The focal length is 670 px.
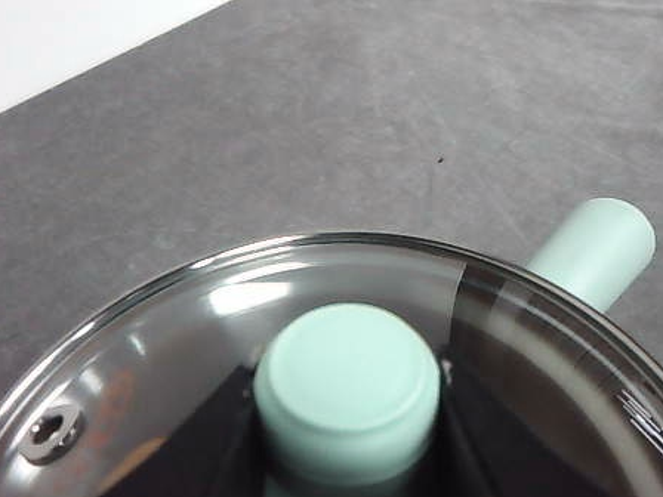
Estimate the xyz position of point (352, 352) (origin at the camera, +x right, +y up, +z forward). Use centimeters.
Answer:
(0.3, -1.7, 11.0)

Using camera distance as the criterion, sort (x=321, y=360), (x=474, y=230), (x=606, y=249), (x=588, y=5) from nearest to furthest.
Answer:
1. (x=321, y=360)
2. (x=606, y=249)
3. (x=474, y=230)
4. (x=588, y=5)

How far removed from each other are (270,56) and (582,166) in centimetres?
26.6

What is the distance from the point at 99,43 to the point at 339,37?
0.198 meters

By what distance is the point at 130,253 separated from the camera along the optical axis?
39.1 centimetres

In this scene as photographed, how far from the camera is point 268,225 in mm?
409

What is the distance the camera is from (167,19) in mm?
582

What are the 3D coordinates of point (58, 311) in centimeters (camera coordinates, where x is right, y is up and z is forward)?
(-14.3, -3.3, 36.1)

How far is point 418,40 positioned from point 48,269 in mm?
358

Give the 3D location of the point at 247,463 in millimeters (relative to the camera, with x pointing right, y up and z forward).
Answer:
(-11, -29, 93)

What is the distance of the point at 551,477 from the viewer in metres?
0.080

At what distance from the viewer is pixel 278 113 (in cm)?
49.4

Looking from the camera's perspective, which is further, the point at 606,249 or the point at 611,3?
the point at 611,3

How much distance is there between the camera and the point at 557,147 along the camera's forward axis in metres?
0.465

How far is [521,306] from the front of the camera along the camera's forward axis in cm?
18.0

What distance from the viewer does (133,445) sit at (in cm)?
15.8

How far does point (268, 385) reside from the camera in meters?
0.103

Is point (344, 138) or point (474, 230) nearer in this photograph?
point (474, 230)

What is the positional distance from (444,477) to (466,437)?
11 millimetres

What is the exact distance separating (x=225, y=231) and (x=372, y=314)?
297 mm

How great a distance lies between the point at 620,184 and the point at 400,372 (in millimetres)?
381

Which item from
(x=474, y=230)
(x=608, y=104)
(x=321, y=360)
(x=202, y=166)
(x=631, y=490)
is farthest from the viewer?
(x=608, y=104)
